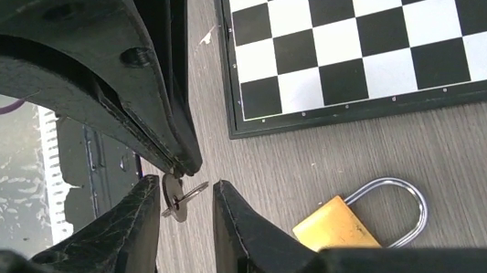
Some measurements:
If both were the same real size, which would look bigger in the photo: the padlock near 332,228 or the small silver key near 175,198? the small silver key
Listing the padlock near 332,228 and the small silver key near 175,198 by position from left to right, someone accidentally reversed the order. Which ended up first, the padlock near 332,228 or the small silver key near 175,198? the padlock
Suppose a leash fixed at the camera lets a toy go as far as the padlock near 332,228 at most. Could the toy get to the small silver key near 175,198? yes
Taking error as where the robot ended minus where it should be, in image x increasing rightward: if it should be at the padlock near 332,228 but ended at the small silver key near 175,198, is the error negative or positive? negative
